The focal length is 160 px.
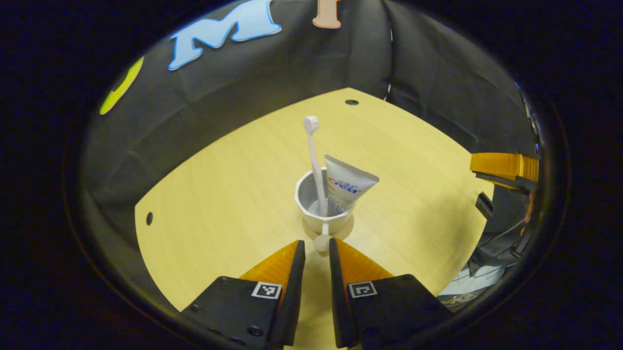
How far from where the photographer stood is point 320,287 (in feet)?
0.766

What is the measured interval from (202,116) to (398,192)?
68.7 cm

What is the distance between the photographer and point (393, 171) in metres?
0.382

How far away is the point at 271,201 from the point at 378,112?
1.825 ft

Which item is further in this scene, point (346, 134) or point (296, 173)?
point (346, 134)

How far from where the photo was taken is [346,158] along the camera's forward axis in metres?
0.425

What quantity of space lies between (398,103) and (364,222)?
0.879m

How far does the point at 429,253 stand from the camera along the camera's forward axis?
0.237 metres

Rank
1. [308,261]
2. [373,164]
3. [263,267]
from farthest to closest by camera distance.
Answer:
[373,164] → [308,261] → [263,267]

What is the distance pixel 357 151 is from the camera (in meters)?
0.435

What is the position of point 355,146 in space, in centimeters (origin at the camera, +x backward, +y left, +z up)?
(-44.8, -13.3, 10.9)

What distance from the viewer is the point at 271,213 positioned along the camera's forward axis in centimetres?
35.3

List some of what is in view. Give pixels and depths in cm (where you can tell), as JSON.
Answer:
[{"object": "toothpaste", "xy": [346, 183]}, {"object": "toothbrush", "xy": [315, 165]}, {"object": "cup", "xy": [312, 213]}, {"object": "round coaster", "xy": [346, 231], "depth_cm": 30.0}]

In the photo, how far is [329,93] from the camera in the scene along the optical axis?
0.669m

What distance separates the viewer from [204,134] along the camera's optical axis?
47.9 centimetres

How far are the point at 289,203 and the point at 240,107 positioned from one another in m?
0.453

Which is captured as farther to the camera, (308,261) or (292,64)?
(292,64)

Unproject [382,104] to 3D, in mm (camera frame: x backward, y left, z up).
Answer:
(-588, -329, 388)
